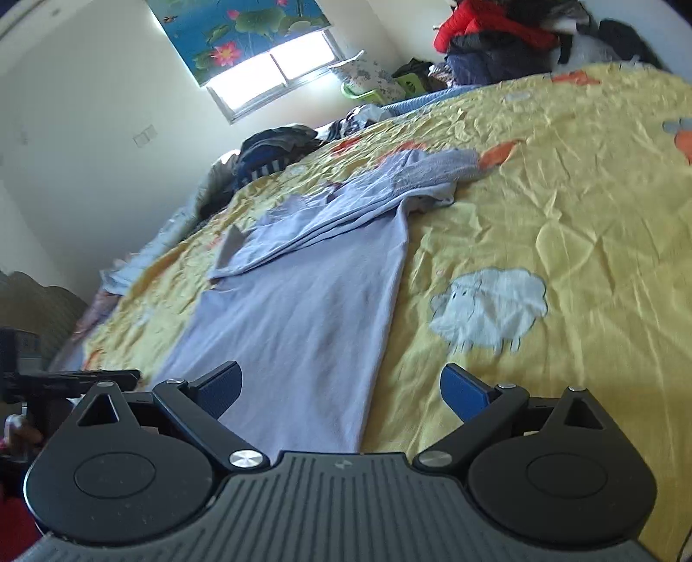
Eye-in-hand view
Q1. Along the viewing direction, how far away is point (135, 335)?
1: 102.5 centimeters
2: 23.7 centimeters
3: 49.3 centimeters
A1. 3

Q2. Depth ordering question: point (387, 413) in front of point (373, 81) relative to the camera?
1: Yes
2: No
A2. 1

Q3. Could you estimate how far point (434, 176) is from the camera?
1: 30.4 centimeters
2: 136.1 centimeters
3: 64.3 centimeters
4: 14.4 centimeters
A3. 1

